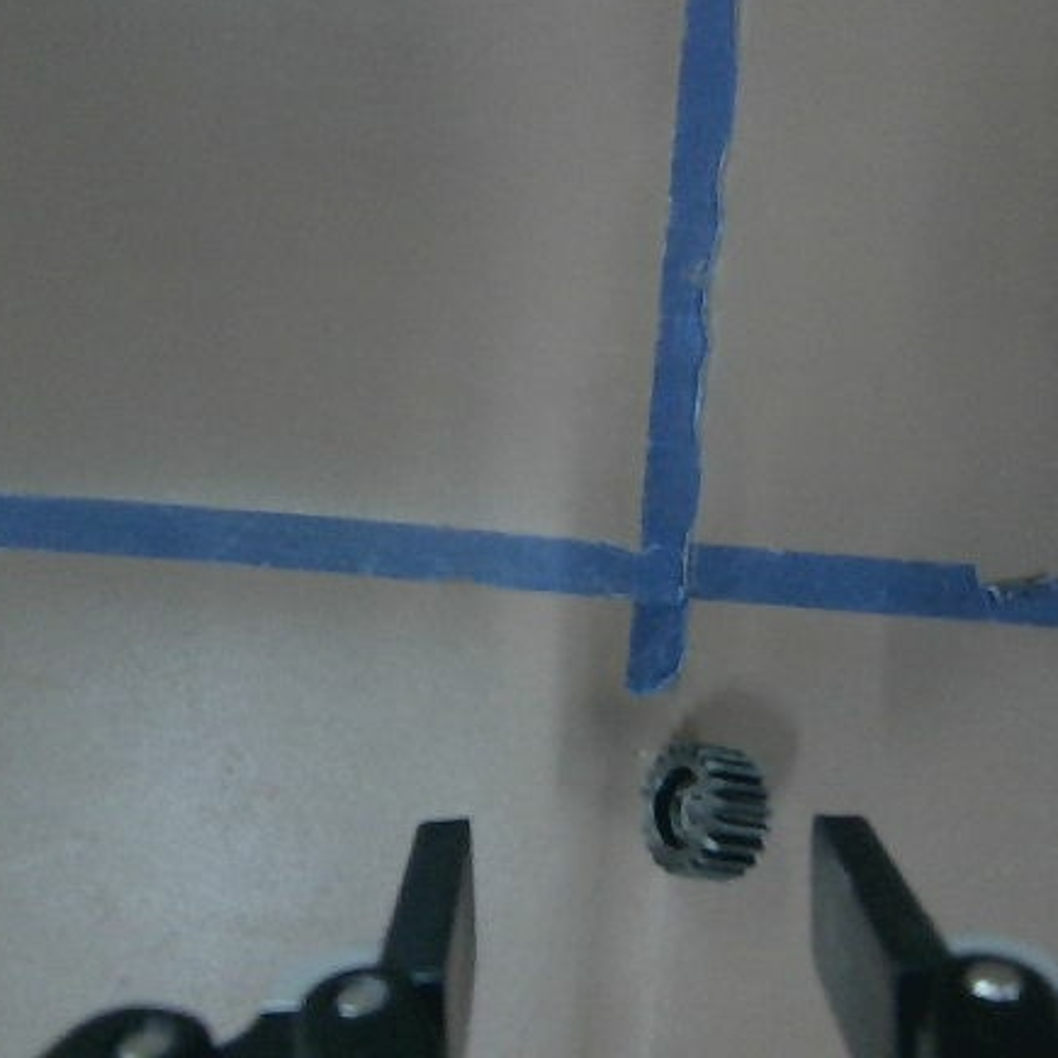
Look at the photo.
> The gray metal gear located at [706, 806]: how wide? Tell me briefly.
0.021 meters or so.
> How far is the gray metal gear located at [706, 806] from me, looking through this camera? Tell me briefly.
Its depth is about 0.197 meters.
